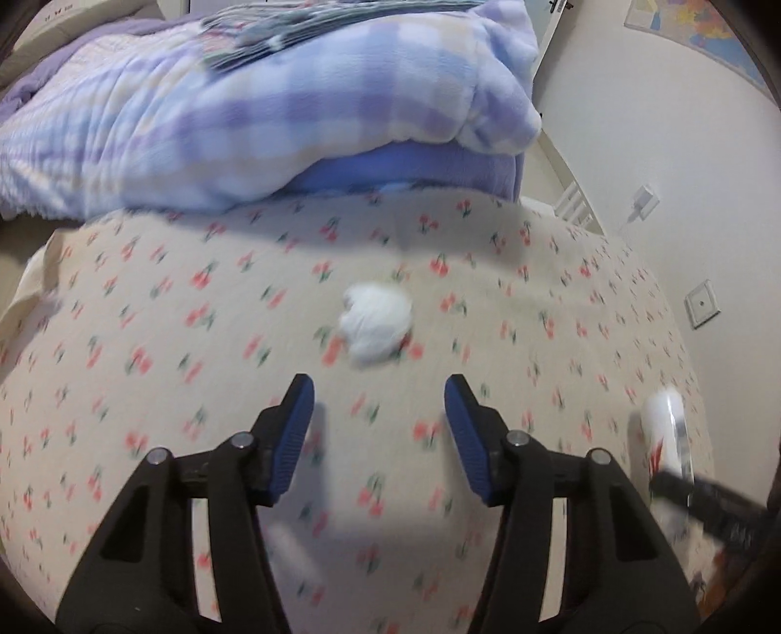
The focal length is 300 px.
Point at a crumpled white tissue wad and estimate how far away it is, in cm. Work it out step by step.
Position in the image: (376, 320)
Edge pixels: (375, 281), (375, 363)
Apparent size = 363 - 281 = 82 px
Actual size: about 4.3 cm
Depth = focal length * actual size / apparent size = 300 * 4.3 / 82 = 15.7 cm
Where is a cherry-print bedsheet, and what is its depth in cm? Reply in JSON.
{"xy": [147, 390], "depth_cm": 12.0}
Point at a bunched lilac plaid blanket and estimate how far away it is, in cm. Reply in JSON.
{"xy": [244, 122], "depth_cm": 12.8}
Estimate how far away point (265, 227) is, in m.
0.19
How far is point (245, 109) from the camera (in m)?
0.12
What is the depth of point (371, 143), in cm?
15.9
